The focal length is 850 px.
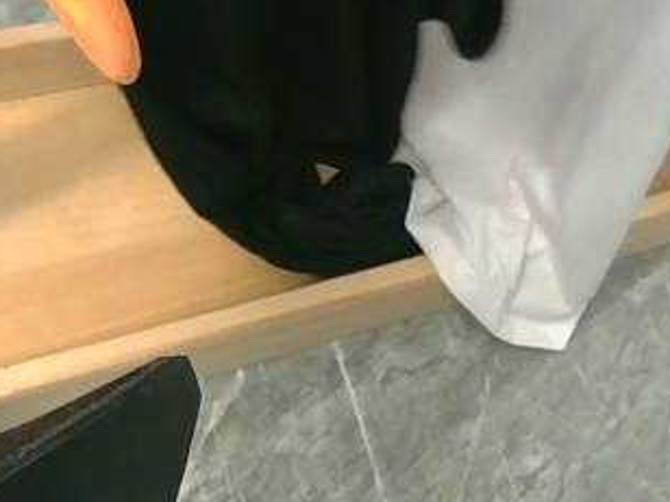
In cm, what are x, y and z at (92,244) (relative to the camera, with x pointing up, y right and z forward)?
(0.3, -14.3, 54.2)

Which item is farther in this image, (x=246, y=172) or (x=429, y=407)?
(x=429, y=407)

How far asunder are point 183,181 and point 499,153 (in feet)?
0.60

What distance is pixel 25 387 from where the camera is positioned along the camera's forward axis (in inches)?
17.70

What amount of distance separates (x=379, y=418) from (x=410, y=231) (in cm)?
11.1

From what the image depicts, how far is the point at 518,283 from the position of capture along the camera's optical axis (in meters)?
0.50

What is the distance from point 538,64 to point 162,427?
1.201 ft

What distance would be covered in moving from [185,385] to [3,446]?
4.4 centimetres

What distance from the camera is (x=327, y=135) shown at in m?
0.44

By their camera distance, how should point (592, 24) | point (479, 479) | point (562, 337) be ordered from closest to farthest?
point (592, 24)
point (479, 479)
point (562, 337)

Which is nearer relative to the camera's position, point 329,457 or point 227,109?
point 227,109

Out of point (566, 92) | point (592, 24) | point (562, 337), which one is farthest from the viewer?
point (562, 337)

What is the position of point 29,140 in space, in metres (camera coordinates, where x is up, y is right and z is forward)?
(0.070, -0.190, 0.577)

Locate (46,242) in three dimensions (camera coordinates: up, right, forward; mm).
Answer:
(5, -169, 541)

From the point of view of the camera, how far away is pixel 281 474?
48.2cm

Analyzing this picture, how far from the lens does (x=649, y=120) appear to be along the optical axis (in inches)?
15.29

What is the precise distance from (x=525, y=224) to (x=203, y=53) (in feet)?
0.68

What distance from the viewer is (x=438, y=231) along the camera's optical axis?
48.6 cm

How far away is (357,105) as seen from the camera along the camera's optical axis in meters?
0.42

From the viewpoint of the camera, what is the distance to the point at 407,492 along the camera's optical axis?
0.48 metres

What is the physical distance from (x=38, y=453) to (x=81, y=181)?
480mm

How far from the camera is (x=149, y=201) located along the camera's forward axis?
56.0 cm

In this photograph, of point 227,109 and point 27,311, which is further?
point 27,311
